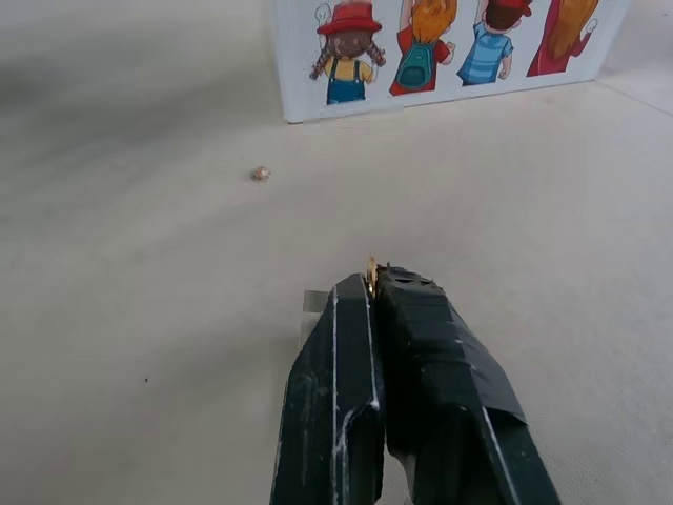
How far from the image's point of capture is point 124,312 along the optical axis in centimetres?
14.4

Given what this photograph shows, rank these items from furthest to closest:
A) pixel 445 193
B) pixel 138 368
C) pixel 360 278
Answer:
1. pixel 445 193
2. pixel 138 368
3. pixel 360 278

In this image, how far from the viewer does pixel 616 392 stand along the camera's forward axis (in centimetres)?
12.2

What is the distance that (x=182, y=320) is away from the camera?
14.1 centimetres

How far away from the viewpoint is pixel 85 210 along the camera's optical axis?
18.0 cm

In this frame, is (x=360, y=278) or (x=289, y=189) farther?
(x=289, y=189)

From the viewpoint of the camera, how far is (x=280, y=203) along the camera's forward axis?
178 mm

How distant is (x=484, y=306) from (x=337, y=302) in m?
0.082

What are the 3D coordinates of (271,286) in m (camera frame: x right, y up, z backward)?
(-0.021, -0.012, -0.148)

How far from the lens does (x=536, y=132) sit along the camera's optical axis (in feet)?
0.684

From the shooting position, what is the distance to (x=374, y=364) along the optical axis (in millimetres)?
64

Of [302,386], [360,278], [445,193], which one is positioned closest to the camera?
[302,386]

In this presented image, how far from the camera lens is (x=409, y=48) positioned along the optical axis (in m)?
0.194

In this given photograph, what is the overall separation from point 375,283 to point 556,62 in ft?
0.670

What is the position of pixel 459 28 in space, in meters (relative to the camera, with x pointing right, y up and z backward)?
(0.061, 0.105, -0.193)

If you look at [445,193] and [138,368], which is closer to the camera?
[138,368]

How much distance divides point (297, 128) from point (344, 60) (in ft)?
0.134

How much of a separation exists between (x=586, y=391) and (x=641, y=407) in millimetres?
15

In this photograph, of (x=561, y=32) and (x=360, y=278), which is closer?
(x=360, y=278)

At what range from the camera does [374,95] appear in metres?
0.209

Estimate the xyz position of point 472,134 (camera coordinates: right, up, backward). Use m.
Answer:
(0.072, 0.060, -0.208)

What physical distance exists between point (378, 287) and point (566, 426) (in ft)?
0.255

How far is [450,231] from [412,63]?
92 millimetres
